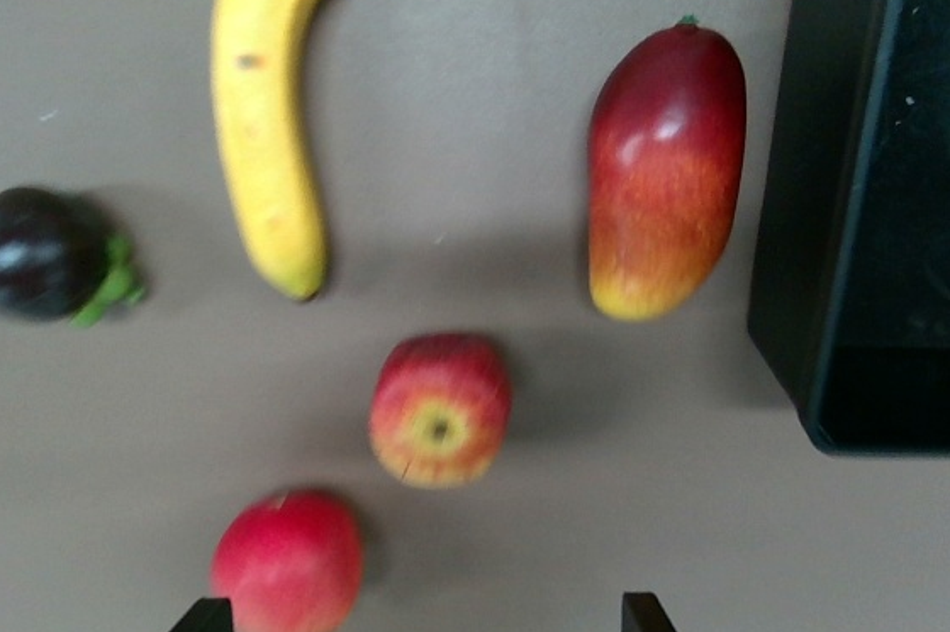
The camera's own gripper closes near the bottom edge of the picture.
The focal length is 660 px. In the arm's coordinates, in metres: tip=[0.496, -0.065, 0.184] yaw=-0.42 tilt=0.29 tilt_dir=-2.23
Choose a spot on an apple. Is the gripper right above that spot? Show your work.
Apple: pixel (440, 410)
Spot straight below the gripper: (470, 392)
Gap right in the image ≈ -0.013 m
Gap up in the image ≈ -0.008 m
Image right, in the arm's axes = (cos(yaw), sin(yaw)) = (cos(-0.42), sin(-0.42)) = (0.913, -0.408)
Image up, in the arm's axes = (-sin(yaw), cos(yaw)) = (0.408, 0.913)
Move = gap right × image right + gap up × image up = -0.013 × (0.913, -0.408) + (-0.008) × (0.408, 0.913) = (-0.015, -0.002) m
New position = tip + move = (0.496, -0.065) + (-0.015, -0.002) = (0.481, -0.067) m
Distance to move = √((-0.015)² + (-0.002)²) = 0.015 m
Lined up (within 0.02 m)? 0.015 < 0.02, so yes
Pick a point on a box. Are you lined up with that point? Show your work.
Box: pixel (911, 202)
Spot straight below the gripper: (470, 392)
Gap right in the image ≈ 0.205 m
Gap up in the image ≈ 0.072 m
Image right, in the arm's axes = (cos(yaw), sin(yaw)) = (cos(-0.42), sin(-0.42)) = (0.913, -0.408)
Image up, in the arm's axes = (-sin(yaw), cos(yaw)) = (0.408, 0.913)
Move = gap right × image right + gap up × image up = 0.205 × (0.913, -0.408) + 0.072 × (0.408, 0.913) = (0.217, -0.018) m
New position = tip + move = (0.496, -0.065) + (0.217, -0.018) = (0.713, -0.083) m
Distance to move = √(0.217² + (-0.018)²) = 0.218 m
Lined up (within 0.02 m)? 0.218 ≥ 0.02, so no
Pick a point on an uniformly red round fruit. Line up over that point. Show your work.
Uniformly red round fruit: pixel (287, 566)
Spot straight below the gripper: (470, 392)
Gap right in the image ≈ -0.092 m
Gap up in the image ≈ -0.091 m
Image right, in the arm's axes = (cos(yaw), sin(yaw)) = (cos(-0.42), sin(-0.42)) = (0.913, -0.408)
Image up, in the arm's axes = (-sin(yaw), cos(yaw)) = (0.408, 0.913)
Move = gap right × image right + gap up × image up = -0.092 × (0.913, -0.408) + (-0.091) × (0.408, 0.913) = (-0.121, -0.046) m
New position = tip + move = (0.496, -0.065) + (-0.121, -0.046) = (0.375, -0.111) m
Distance to move = √((-0.121)² + (-0.046)²) = 0.129 m
Lined up to begin with (within 0.02 m)? 0.129 ≥ 0.02, so no
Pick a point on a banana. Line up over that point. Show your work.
Banana: pixel (263, 136)
Spot straight below the gripper: (470, 392)
Gap right in the image ≈ -0.086 m
Gap up in the image ≈ 0.108 m
Image right, in the arm's axes = (cos(yaw), sin(yaw)) = (cos(-0.42), sin(-0.42)) = (0.913, -0.408)
Image up, in the arm's axes = (-sin(yaw), cos(yaw)) = (0.408, 0.913)
Move = gap right × image right + gap up × image up = -0.086 × (0.913, -0.408) + 0.108 × (0.408, 0.913) = (-0.034, 0.134) m
New position = tip + move = (0.496, -0.065) + (-0.034, 0.134) = (0.462, 0.069) m
Distance to move = √((-0.034)² + 0.134²) = 0.138 m
Lined up to begin with (within 0.02 m)? 0.138 ≥ 0.02, so no
